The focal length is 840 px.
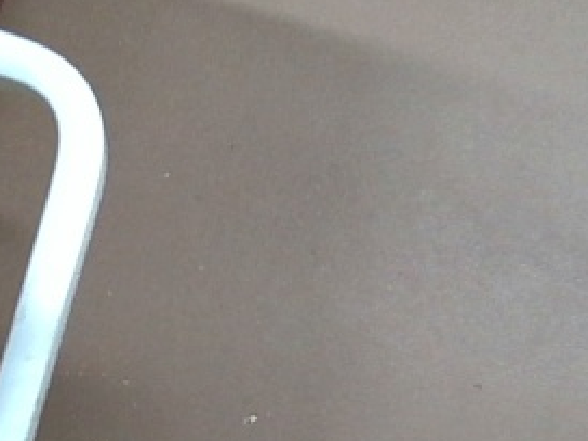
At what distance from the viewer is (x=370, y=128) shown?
0.950ft

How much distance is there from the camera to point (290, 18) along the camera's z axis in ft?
0.96

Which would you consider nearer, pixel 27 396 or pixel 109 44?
pixel 27 396

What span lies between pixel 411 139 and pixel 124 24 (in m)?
0.10

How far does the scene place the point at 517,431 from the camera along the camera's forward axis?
0.920 ft

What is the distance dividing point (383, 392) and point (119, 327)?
9.1 cm

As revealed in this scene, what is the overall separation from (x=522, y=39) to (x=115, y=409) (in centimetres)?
18.5

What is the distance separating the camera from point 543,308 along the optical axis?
0.29m

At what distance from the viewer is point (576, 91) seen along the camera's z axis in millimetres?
296

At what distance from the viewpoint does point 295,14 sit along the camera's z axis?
0.959 feet

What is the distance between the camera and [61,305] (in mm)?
133

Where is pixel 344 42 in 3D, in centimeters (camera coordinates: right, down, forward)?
(1.6, -5.9, 29.2)

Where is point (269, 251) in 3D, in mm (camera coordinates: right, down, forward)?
(-9, 11, 282)

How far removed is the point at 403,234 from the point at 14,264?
13.1cm

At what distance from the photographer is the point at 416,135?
29.0 cm

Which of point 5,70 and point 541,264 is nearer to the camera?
point 5,70

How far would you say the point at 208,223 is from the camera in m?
0.28

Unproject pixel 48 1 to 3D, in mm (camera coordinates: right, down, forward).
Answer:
(-84, -74, 286)

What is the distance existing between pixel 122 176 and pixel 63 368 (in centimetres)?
6.7
